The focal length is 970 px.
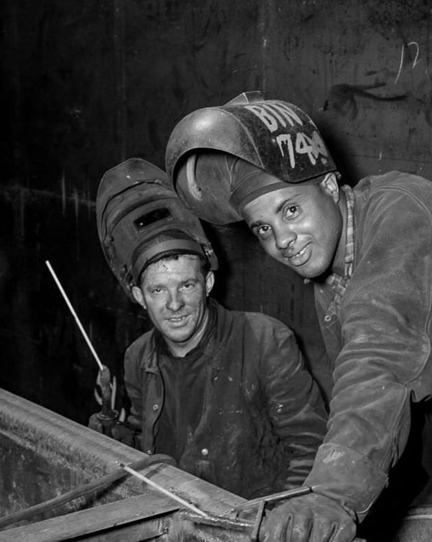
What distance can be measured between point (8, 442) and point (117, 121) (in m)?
2.40

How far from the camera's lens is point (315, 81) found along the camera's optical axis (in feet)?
13.4

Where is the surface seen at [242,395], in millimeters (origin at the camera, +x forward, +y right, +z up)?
(3317, 92, -424)

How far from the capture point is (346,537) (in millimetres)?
1974

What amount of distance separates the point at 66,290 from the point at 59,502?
3.32 m

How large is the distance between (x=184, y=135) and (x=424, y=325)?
900 mm

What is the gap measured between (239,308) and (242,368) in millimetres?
1335

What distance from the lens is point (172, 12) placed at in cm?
479

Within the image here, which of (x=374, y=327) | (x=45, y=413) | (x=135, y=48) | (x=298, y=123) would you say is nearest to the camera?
(x=374, y=327)

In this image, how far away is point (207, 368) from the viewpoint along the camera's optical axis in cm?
332

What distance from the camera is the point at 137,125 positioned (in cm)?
510

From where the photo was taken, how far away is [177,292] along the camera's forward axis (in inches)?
128

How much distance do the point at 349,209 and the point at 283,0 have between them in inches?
81.4

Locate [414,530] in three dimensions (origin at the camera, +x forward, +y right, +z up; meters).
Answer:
(3.30, 0.68, -0.89)

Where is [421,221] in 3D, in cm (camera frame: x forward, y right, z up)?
(218, 46, 11)

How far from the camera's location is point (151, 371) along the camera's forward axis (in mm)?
3391

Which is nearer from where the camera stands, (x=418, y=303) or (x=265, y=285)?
(x=418, y=303)

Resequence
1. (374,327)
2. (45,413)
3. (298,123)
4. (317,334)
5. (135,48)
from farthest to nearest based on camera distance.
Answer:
(135,48)
(317,334)
(45,413)
(298,123)
(374,327)

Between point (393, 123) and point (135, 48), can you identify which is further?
point (135, 48)

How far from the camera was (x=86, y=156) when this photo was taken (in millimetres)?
5475

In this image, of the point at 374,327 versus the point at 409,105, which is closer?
the point at 374,327

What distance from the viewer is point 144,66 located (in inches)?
198

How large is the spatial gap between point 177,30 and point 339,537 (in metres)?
3.32
